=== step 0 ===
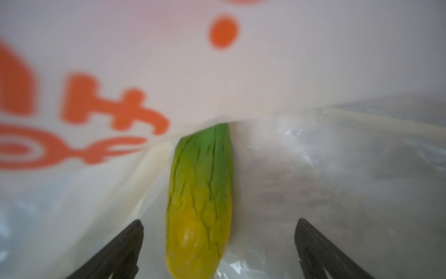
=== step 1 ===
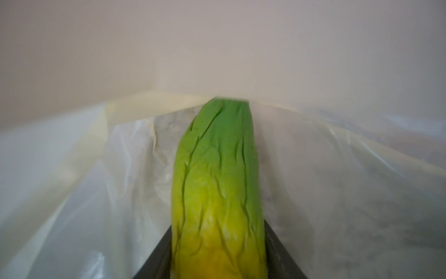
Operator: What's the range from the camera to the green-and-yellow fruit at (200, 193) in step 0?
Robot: about 11.0 cm
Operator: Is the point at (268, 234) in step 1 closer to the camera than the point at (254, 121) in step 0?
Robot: yep
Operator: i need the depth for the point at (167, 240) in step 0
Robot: about 10.6 cm
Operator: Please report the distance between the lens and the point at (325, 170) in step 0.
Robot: about 11.4 cm
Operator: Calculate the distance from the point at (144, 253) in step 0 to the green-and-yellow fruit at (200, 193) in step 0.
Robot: about 11.6 cm
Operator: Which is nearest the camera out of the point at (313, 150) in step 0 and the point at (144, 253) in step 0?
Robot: the point at (313, 150) in step 0
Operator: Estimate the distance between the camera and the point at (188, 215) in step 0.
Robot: about 10.4 cm
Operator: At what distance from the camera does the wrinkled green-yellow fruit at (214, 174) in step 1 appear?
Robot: about 7.2 cm
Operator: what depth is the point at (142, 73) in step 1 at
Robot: about 15.4 cm
